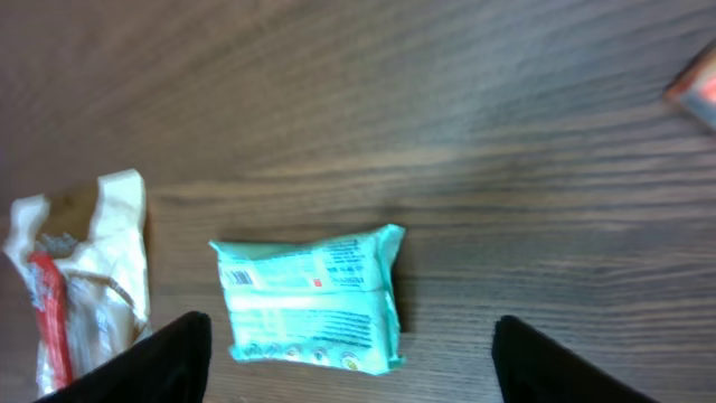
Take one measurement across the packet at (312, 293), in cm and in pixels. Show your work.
Actual span: about 6.5 cm
Opposite edges: (308, 245), (319, 364)
Span in pixels = sqrt((319 - 308)^2 + (364 - 245)^2) = 120 px
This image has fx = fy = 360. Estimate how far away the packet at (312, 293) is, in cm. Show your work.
Distance = focal length * actual span / span in pixels = 360 * 6.5 / 120 = 19.5 cm
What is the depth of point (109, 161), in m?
0.276
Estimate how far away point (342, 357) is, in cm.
19.0
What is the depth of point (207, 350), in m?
0.094
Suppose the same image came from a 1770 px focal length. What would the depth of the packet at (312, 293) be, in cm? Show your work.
Distance = focal length * actual span / span in pixels = 1770 * 6.5 / 120 = 95.9 cm
